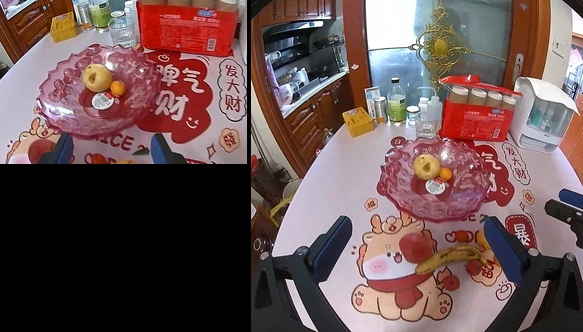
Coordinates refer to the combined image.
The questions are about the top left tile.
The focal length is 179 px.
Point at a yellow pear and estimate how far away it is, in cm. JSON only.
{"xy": [97, 78], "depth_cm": 41.3}
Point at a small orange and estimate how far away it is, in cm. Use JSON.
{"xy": [117, 88], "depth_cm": 41.8}
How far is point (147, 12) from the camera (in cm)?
44.0
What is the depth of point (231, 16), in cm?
35.8
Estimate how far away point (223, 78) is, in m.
0.411
